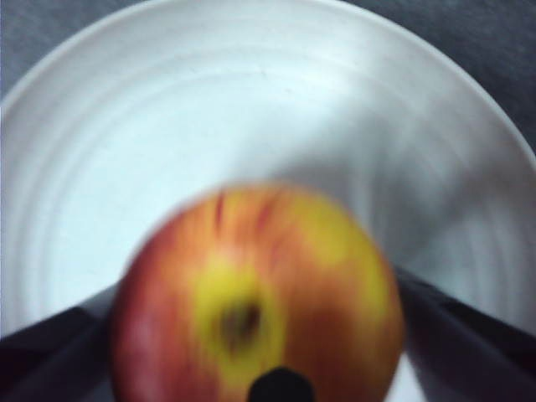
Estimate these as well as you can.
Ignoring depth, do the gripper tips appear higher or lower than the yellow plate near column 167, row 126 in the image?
lower

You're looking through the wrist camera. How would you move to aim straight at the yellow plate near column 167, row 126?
1 inch left and 2 inches up

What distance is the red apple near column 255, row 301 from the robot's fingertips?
about 2 inches

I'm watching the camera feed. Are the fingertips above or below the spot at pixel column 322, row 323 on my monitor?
above

